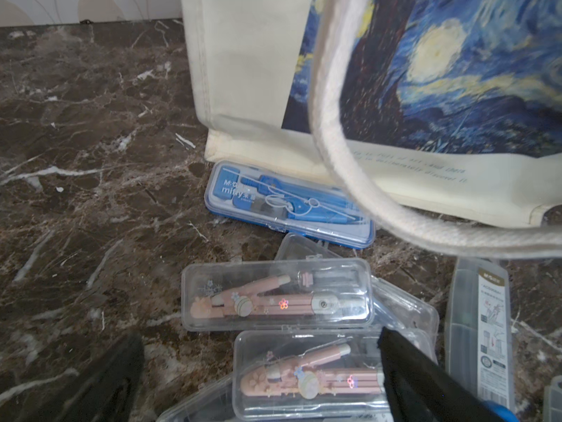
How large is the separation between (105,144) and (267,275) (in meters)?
0.200

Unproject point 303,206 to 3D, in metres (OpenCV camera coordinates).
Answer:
(0.020, -0.003, 0.219)

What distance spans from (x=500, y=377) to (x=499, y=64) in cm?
20.4

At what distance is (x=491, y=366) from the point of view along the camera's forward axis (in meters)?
0.193

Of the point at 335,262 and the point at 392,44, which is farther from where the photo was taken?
the point at 335,262

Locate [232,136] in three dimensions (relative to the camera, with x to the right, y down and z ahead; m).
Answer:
(-0.044, -0.063, 0.208)

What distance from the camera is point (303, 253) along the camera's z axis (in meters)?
0.202

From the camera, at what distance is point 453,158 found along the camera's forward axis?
20.9cm

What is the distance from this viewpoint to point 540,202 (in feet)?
0.851

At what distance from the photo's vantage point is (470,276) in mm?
221

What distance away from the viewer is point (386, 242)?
0.238 m

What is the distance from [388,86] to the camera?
0.501ft

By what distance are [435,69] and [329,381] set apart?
0.189 m

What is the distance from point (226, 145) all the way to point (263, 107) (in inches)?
2.99

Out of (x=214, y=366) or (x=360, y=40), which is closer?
(x=360, y=40)

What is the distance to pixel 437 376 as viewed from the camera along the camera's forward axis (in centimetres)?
7.3

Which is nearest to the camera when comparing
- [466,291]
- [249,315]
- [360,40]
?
[360,40]
